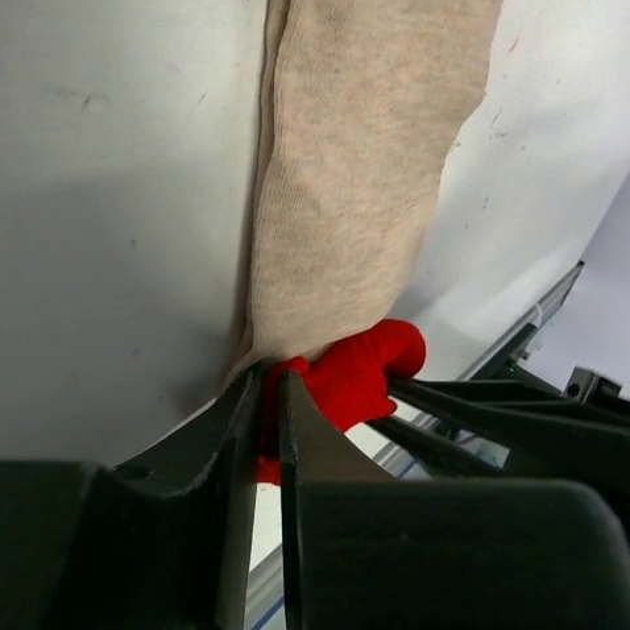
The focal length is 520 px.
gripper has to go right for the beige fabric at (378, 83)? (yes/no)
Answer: Yes.
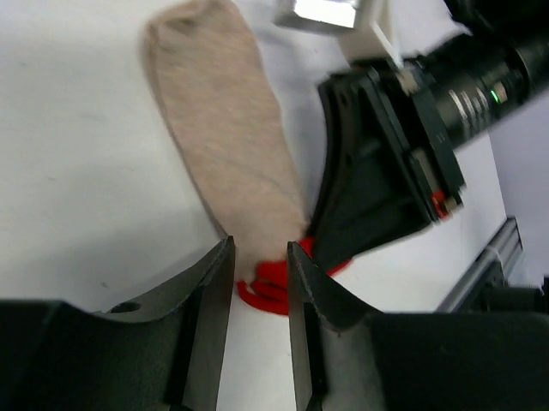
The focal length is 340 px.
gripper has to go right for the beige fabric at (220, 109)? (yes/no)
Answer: No.
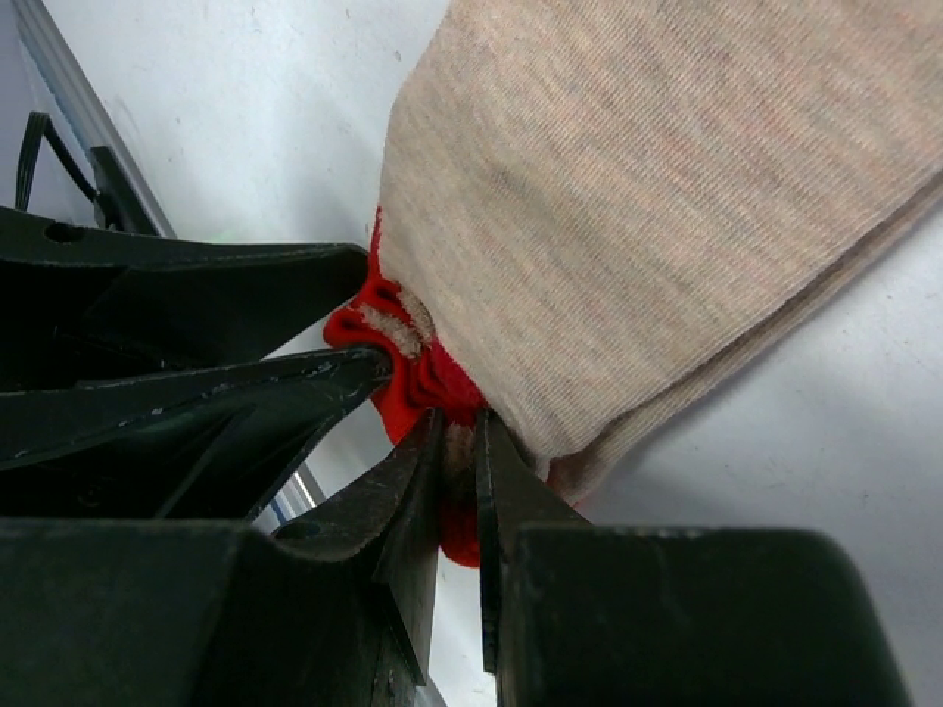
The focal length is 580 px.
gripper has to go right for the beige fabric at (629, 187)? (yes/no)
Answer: Yes.
